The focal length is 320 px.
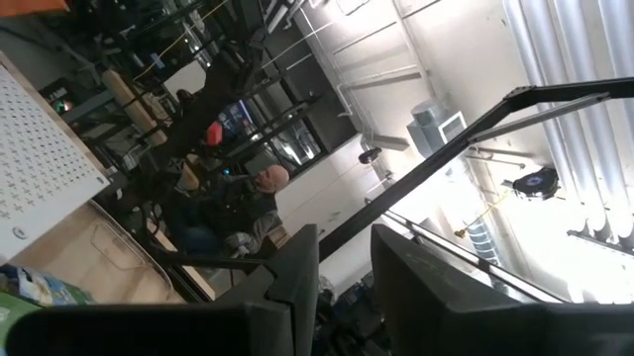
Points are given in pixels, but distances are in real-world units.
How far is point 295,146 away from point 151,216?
3782 millimetres

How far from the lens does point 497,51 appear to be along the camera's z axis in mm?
2123

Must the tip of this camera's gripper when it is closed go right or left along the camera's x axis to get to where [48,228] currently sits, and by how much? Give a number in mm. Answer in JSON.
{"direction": "left", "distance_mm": 212}

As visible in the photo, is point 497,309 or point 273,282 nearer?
point 497,309

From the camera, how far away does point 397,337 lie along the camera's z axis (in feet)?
0.27

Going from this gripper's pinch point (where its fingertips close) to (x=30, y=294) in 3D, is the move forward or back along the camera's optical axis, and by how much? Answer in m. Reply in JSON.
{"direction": "forward", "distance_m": 0.180}

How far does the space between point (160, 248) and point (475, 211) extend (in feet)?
10.96

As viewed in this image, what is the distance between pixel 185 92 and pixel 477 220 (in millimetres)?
2916

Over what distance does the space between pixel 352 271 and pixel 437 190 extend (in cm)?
159.3

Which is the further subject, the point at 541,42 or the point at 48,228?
the point at 541,42

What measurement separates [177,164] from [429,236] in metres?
3.65

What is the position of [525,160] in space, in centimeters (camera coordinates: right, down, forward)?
(167.7, -16.7, 258.6)

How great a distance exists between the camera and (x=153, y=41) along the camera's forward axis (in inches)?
157.67

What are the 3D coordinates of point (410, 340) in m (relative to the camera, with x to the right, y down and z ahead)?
(0.021, 0.037, 0.074)

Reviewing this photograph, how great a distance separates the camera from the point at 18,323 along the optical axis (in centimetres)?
3.5

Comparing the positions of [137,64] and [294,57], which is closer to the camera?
[137,64]

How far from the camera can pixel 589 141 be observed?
5.760 ft

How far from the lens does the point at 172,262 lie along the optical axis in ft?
2.33

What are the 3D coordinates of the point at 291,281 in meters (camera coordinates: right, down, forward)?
(-0.006, 0.021, 0.066)

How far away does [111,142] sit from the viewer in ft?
9.28

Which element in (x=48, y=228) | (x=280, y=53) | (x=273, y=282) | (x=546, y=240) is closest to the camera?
(x=273, y=282)

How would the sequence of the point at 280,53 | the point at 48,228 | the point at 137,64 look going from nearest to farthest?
1. the point at 48,228
2. the point at 137,64
3. the point at 280,53

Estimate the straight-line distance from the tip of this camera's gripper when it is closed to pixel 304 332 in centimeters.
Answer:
4.2

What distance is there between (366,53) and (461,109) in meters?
1.36

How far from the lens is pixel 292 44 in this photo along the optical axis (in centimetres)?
452.7

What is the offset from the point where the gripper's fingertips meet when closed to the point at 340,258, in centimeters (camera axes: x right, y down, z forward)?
(27.8, 103.1, 424.8)

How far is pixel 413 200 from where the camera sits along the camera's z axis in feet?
13.20
